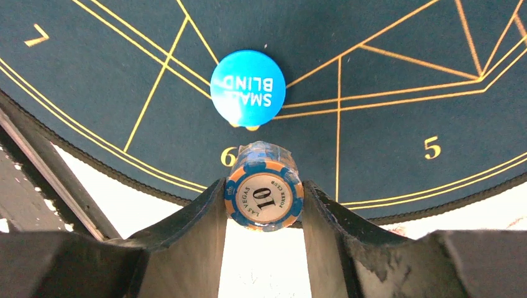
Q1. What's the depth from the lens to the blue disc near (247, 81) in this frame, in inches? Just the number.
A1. 6.9

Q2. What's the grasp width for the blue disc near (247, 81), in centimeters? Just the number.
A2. 4.9

